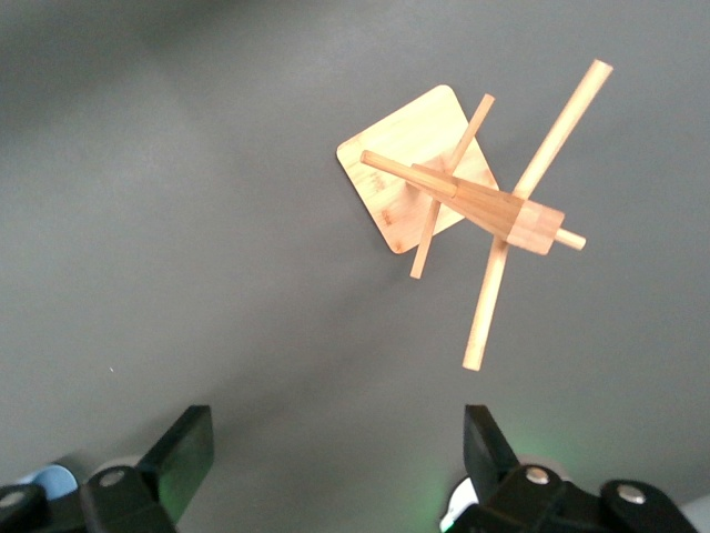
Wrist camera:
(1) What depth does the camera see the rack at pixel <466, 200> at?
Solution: 30.7 cm
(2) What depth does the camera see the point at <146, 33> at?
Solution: 49.0 cm
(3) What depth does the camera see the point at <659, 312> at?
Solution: 63.3 cm
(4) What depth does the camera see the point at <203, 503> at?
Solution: 67.6 cm
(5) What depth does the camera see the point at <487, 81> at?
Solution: 52.9 cm
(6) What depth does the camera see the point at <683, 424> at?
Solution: 69.2 cm
